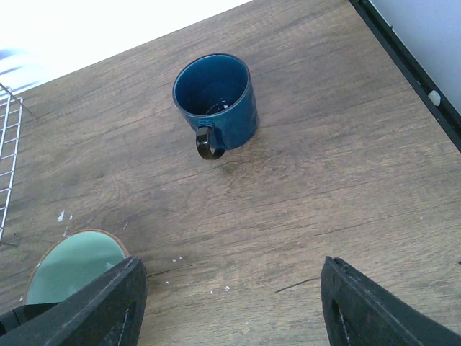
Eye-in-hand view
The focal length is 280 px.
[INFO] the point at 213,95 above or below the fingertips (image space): above
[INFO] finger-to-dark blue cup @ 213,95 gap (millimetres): 310
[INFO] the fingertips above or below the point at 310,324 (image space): above
